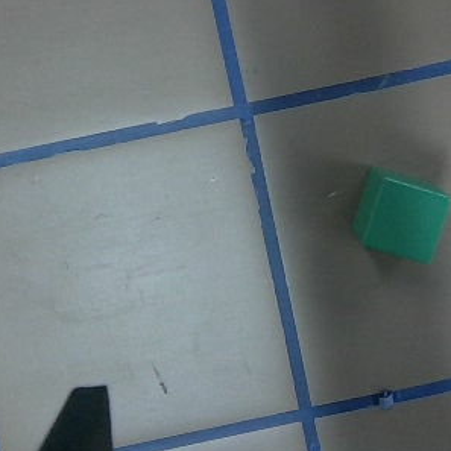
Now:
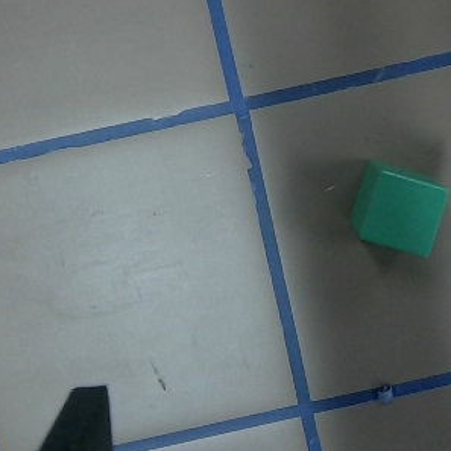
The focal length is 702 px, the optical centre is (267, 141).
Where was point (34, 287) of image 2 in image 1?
[37, 290]
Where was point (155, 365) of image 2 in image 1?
[157, 368]
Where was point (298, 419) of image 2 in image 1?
[299, 424]
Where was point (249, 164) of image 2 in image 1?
[253, 169]
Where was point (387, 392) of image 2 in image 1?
[388, 398]
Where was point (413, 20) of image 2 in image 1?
[418, 28]
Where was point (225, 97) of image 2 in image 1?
[230, 102]
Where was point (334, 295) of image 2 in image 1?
[336, 300]
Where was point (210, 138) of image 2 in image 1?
[214, 143]
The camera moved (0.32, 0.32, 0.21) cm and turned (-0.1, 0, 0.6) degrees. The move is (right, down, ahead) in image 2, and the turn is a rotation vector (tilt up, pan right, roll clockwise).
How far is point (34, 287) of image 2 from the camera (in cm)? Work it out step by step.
In image 1: (37, 290)
Lens distortion: small
Without the rotation = (37, 290) rotated by (0.1, 0, -0.6) degrees = (39, 291)
Shift in x = 39 - 34 = 5 px, too small to triangulate
Depth by eye ~ 52.2 cm
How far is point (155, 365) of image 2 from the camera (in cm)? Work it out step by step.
In image 1: (157, 368)
Lens distortion: small
Without the rotation = (157, 368) rotated by (0.1, 0, -0.6) degrees = (159, 368)
Shift in x = 159 - 155 = 4 px, too small to triangulate
Depth by eye ~ 53.4 cm
